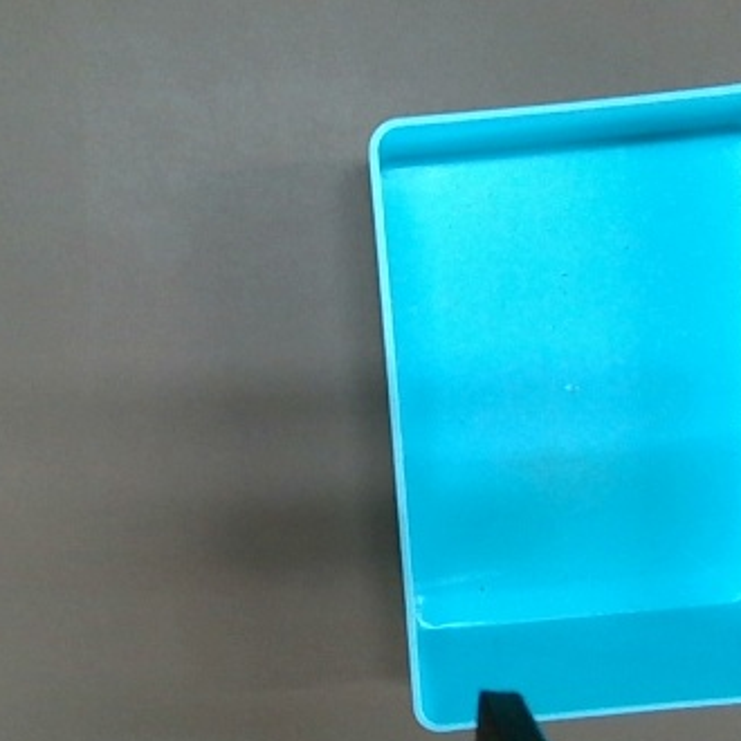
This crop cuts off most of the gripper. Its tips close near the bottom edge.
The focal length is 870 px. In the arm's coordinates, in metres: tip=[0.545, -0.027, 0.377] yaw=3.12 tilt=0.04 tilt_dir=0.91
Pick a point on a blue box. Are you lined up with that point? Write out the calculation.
Blue box: at (627, 281)
Spot straight below the gripper: (278, 401)
Error right in the picture ≈ 0.212 m
Error up in the picture ≈ 0.072 m
Picture right, in the arm's axes = (cos(yaw), sin(yaw)) = (cos(3.12), sin(3.12)) = (-1.000, 0.022)
Picture up, in the arm's axes = (-sin(yaw), cos(yaw)) = (-0.022, -1.000)
Move = error right × picture right + error up × picture up = 0.212 × (-1.000, 0.022) + 0.072 × (-0.022, -1.000) = (-0.214, -0.067) m
Target = tip + move = (0.545, -0.027) + (-0.214, -0.067) = (0.331, -0.094) m
Distance to move = √((-0.214)² + (-0.067)²) = 0.224 m
Lined up (within 0.02 m)? 0.224 ≥ 0.02, so no
